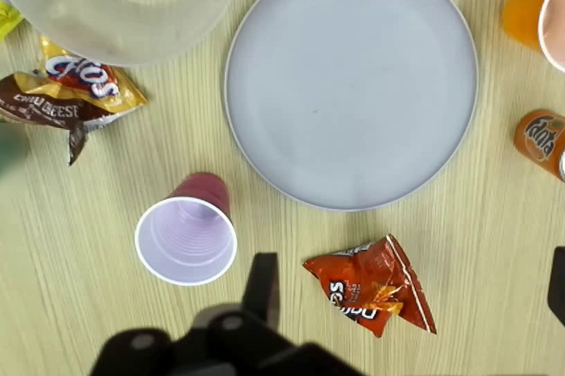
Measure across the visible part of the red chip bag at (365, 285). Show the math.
True size ~ 11.1 cm
Opposite edges: (355, 249), (381, 336)
Size in pixels = sqrt((381 - 355)**2 + (336 - 249)**2) = 91 px
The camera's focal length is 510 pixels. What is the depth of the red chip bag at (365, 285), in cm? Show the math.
Depth = focal length * true size / size in pixels = 510 * 11.1 / 91 = 62.2 cm
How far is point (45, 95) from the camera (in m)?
0.465
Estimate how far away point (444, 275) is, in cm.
63.7
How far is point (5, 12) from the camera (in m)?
0.458
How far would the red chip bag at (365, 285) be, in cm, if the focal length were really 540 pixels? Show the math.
Depth = focal length * true size / size in pixels = 540 * 11.1 / 91 = 65.9 cm
